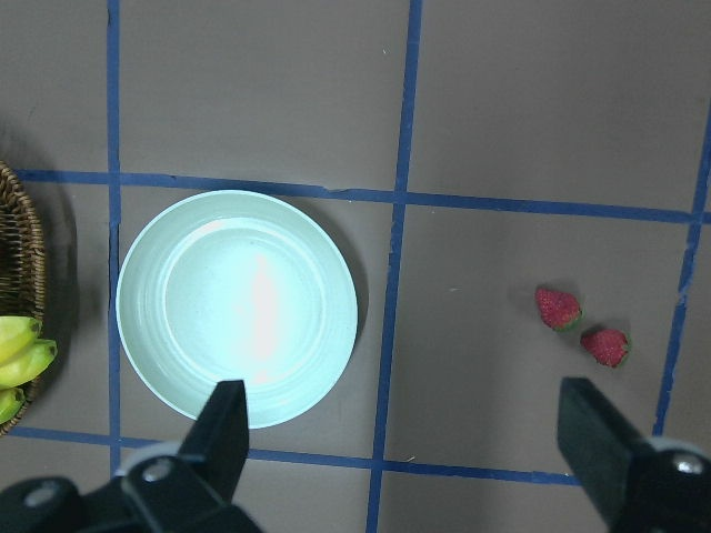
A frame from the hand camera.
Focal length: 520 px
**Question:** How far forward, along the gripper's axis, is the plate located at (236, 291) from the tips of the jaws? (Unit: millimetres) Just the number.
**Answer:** 270

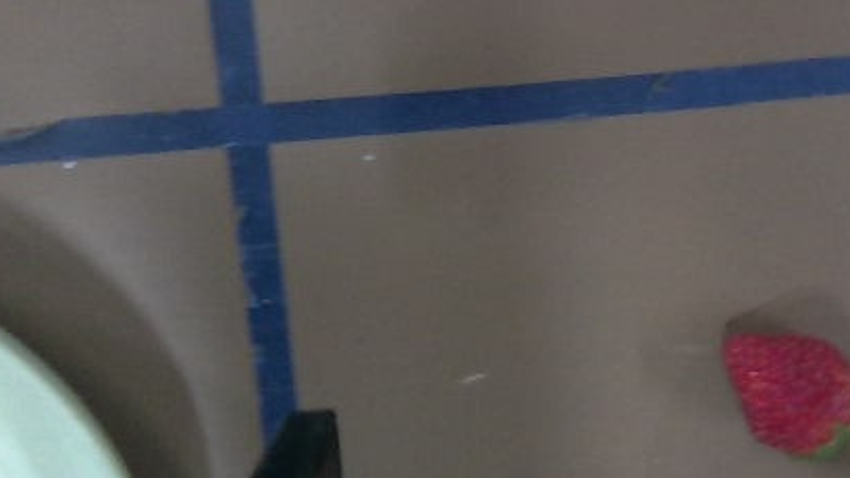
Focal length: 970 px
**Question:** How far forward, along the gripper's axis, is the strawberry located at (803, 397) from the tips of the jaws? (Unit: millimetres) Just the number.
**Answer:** 80

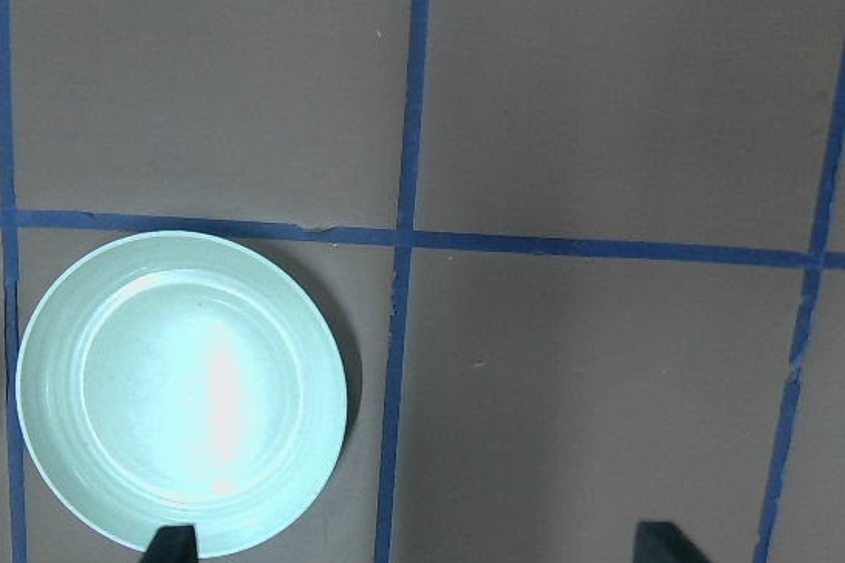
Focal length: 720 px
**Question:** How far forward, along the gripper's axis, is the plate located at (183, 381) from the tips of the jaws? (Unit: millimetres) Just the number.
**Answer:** 280

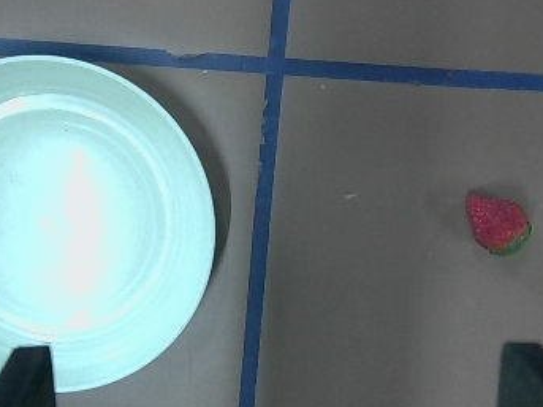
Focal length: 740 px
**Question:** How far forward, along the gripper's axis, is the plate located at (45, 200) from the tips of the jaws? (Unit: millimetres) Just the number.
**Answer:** 277

